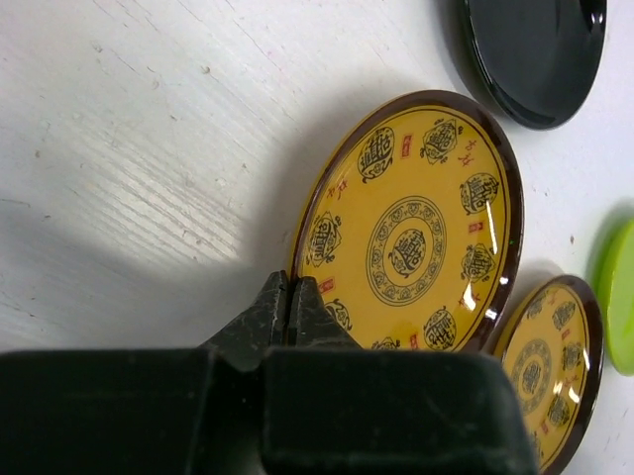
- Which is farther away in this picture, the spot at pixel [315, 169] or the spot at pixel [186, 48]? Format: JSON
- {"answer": "spot at pixel [315, 169]"}
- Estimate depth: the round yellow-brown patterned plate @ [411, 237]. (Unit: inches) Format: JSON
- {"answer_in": 7.3}
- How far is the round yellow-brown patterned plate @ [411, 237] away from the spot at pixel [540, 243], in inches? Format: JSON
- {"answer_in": 5.6}
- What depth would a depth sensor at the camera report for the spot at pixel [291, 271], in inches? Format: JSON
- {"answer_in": 5.5}
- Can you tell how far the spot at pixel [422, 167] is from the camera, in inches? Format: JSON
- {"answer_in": 7.1}
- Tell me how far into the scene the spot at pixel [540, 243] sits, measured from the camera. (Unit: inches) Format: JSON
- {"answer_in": 10.7}
